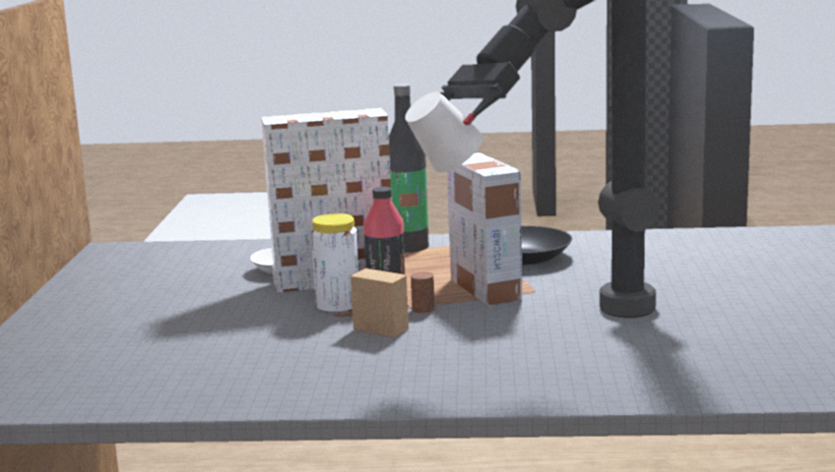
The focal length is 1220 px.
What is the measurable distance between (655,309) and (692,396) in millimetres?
321

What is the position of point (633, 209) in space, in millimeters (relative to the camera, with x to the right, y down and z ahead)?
(319, -39, 1807)

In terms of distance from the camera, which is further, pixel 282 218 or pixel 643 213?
pixel 282 218

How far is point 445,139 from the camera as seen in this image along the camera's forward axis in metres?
1.669

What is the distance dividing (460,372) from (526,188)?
12.193ft

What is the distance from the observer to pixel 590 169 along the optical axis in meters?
5.639

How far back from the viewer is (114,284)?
210.8cm

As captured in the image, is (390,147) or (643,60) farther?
(390,147)

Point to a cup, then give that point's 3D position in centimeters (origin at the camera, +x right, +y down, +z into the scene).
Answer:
(442, 132), at (3.4, -14.1, 166.6)

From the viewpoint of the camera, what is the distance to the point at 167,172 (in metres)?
5.918

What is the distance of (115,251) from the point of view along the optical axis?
2306 millimetres

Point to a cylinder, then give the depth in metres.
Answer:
(422, 292), 1.895 metres

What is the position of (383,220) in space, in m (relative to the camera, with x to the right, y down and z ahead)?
(-0.054, -0.024, 1.936)

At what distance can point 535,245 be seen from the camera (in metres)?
2.206

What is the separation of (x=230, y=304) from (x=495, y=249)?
0.441 metres

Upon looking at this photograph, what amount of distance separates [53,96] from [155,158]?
4108 mm

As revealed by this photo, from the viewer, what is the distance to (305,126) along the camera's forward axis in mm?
1962

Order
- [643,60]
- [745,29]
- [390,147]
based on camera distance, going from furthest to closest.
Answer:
[745,29]
[390,147]
[643,60]

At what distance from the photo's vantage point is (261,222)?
3417mm
